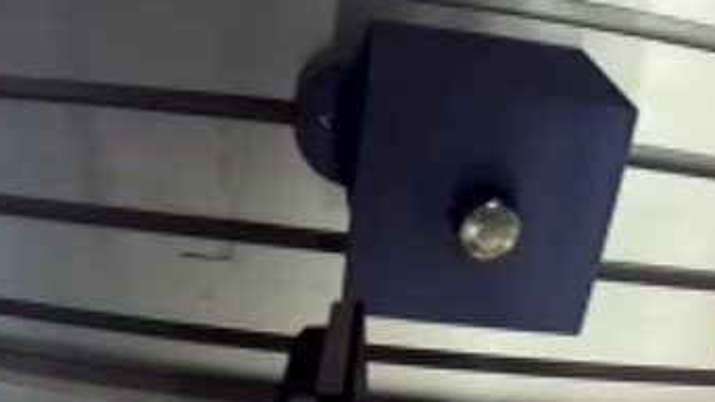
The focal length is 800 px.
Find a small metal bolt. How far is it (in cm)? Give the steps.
Position in the image: (490, 228)
Opposite edges: (467, 253), (512, 208)
Size in pixels = sqrt((512 - 467)^2 + (253 - 208)^2) = 64 px
Physical size: about 1.7 cm
Distance = focal length * physical size / size in pixels = 800 * 1.7 / 64 = 21.2 cm
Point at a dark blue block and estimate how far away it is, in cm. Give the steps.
Position in the image: (495, 113)
Opposite edges: (356, 165), (614, 198)
Size in pixels = sqrt((614 - 356)^2 + (198 - 165)^2) = 260 px
Physical size: about 7.4 cm
Distance = focal length * physical size / size in pixels = 800 * 7.4 / 260 = 22.8 cm
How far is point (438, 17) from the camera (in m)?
0.27
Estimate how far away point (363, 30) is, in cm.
26.9
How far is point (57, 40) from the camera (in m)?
0.27
